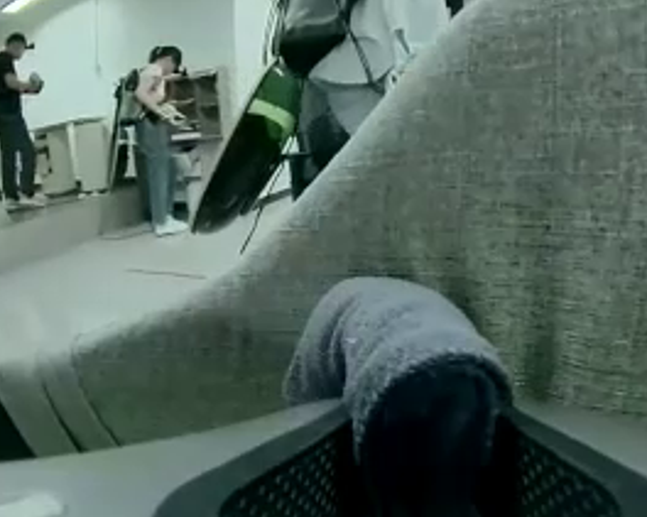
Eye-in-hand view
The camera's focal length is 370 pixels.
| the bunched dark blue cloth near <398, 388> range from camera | 79 millimeters |
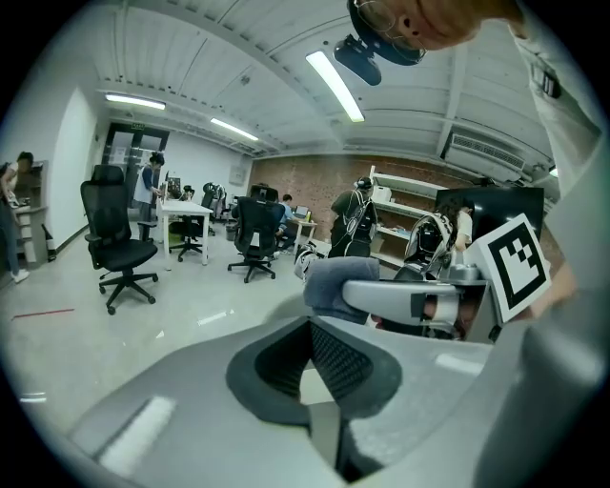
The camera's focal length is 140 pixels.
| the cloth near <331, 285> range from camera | 150 millimeters |
